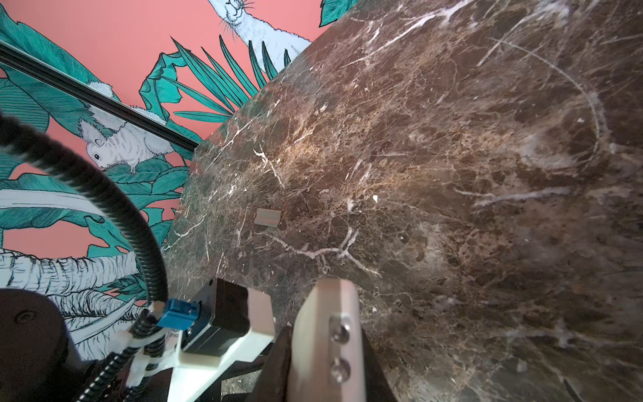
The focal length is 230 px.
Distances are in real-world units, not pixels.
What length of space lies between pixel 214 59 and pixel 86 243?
0.595 metres

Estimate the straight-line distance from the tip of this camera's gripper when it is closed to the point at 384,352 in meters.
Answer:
0.113

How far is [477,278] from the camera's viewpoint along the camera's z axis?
0.496 feet

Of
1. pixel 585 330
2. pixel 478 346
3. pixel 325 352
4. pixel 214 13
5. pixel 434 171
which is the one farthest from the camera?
pixel 214 13

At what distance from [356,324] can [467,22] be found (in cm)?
27.7

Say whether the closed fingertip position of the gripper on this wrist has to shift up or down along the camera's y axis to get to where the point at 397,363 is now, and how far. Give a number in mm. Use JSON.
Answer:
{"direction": "down", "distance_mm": 59}

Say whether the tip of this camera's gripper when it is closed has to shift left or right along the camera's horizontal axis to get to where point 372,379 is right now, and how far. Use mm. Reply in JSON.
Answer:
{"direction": "right", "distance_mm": 16}

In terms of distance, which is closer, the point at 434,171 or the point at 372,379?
the point at 372,379

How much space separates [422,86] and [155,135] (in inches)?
35.32

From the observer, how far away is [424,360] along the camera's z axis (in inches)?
6.21

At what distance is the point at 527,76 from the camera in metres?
0.166

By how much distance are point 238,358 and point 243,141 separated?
0.462m

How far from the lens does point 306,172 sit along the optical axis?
31.8 cm

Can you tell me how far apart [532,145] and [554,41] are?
7.6 centimetres

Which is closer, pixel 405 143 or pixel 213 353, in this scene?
pixel 213 353

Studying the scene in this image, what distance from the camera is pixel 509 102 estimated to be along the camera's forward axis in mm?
169

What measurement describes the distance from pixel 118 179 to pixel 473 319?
928 mm

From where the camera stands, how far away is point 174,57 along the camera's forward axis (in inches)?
21.48

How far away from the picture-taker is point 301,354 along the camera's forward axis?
0.217 feet

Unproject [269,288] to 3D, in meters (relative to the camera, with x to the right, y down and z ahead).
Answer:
(-0.065, 0.099, 0.298)

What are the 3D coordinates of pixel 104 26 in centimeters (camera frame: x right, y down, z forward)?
(-47.5, -37.9, 50.1)

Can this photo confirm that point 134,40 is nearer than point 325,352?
No

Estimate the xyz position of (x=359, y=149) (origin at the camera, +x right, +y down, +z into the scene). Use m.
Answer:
(0.047, -0.064, 0.260)

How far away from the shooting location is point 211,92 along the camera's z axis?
0.627m

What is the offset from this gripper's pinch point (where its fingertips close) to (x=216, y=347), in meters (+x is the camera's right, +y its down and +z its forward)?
(-0.058, 0.025, 0.036)

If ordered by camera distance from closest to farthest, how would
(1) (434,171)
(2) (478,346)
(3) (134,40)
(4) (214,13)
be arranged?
(2) (478,346) → (1) (434,171) → (4) (214,13) → (3) (134,40)

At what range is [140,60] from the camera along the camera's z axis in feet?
1.856
